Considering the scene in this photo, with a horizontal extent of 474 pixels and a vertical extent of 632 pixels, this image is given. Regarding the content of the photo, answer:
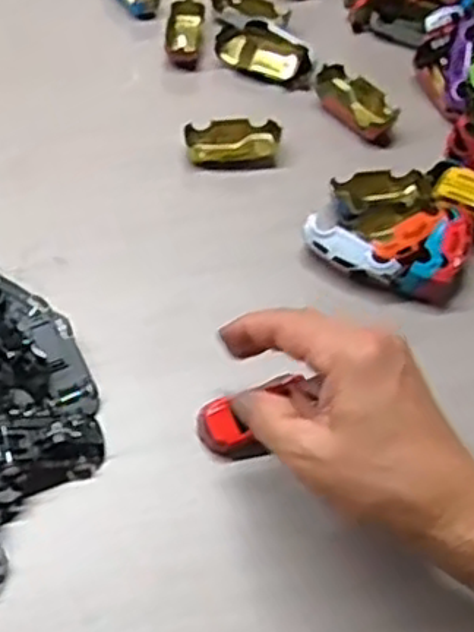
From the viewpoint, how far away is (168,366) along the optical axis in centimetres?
48.5

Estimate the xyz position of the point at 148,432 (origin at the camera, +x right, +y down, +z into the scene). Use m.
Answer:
(-0.048, 0.063, 0.452)

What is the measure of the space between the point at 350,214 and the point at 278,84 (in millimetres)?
143

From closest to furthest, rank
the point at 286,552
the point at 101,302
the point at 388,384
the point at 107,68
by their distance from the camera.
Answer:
the point at 388,384 < the point at 286,552 < the point at 101,302 < the point at 107,68

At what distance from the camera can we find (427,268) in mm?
509

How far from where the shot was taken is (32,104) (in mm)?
582

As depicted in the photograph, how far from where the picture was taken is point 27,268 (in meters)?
0.50

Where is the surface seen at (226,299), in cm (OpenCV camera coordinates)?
(-0.8, -1.0, 51.5)

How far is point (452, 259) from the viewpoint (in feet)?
1.68

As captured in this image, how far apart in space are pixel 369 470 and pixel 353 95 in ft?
1.14

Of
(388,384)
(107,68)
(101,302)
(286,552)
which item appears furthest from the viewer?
(107,68)

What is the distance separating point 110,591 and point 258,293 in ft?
0.67

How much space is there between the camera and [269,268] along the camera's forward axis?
0.53m

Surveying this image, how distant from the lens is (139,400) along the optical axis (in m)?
0.47

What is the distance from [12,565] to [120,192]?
0.26 metres

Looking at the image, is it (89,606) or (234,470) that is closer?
(89,606)

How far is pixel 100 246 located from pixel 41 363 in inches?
4.06

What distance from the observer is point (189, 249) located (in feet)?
1.74

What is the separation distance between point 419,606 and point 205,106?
1.204 feet

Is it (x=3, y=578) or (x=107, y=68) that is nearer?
(x=3, y=578)

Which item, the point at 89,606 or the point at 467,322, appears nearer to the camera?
the point at 89,606

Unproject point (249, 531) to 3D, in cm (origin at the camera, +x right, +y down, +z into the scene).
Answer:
(0.5, 10.8, 42.5)

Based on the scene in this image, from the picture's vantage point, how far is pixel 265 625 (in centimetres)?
39.9
